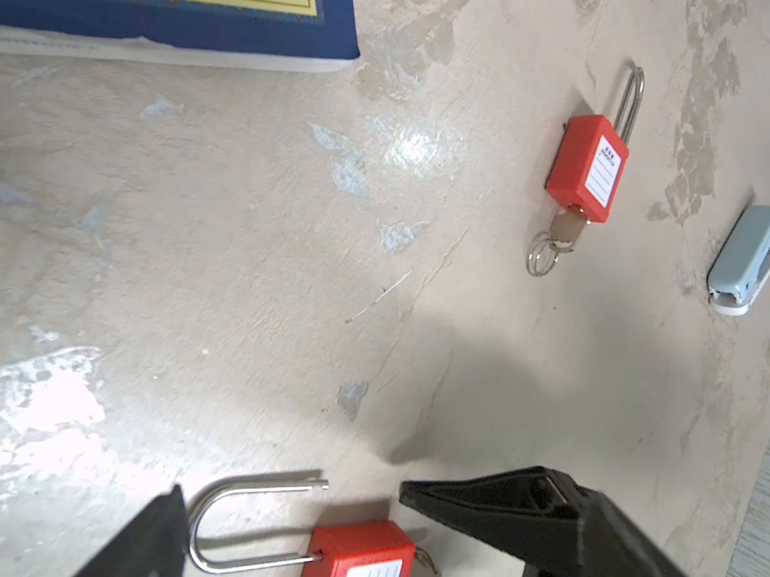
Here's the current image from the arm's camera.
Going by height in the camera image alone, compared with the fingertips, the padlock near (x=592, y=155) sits higher.
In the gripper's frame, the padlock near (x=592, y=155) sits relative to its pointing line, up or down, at 1 cm up.
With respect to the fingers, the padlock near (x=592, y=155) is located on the right.
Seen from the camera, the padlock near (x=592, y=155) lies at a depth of 27 cm.
